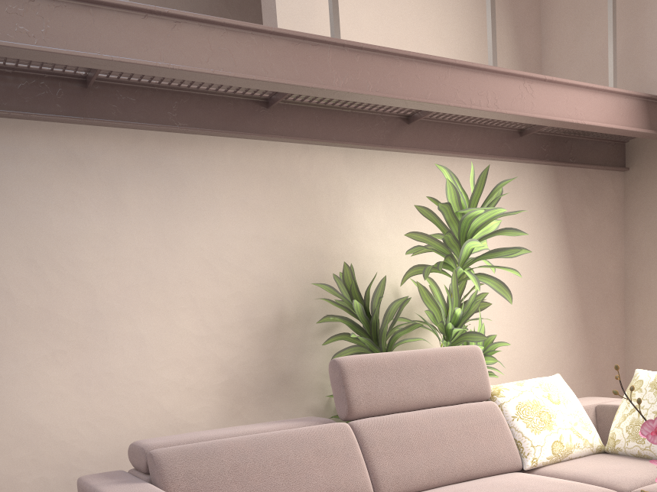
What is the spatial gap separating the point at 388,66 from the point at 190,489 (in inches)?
80.1

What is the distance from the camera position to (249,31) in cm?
300

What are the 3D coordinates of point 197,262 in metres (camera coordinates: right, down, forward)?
(-0.64, 0.08, 3.49)

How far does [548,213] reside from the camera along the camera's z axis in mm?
4748

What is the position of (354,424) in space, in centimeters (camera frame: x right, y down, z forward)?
(10, 69, 268)

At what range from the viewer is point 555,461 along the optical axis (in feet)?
9.70

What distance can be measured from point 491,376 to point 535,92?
1423 mm

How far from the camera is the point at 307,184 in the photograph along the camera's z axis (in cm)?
386

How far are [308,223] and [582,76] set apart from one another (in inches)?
82.1

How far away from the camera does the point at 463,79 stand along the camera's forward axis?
11.6ft

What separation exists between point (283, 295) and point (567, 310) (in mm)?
2141

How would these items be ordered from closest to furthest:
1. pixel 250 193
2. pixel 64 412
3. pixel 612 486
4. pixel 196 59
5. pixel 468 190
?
pixel 612 486
pixel 196 59
pixel 64 412
pixel 250 193
pixel 468 190

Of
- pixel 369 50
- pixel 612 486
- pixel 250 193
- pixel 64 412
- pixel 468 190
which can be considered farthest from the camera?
pixel 468 190

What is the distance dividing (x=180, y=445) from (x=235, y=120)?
1.85m

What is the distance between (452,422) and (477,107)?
4.95 ft

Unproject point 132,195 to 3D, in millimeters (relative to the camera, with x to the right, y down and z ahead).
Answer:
(-899, -216, 3388)

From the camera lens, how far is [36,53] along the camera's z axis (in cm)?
258

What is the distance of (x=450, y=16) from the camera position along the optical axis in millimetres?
4634

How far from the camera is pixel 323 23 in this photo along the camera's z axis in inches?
164

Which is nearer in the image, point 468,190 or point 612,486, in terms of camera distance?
point 612,486

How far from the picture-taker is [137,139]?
3.44 metres

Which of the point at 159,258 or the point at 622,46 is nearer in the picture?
the point at 159,258
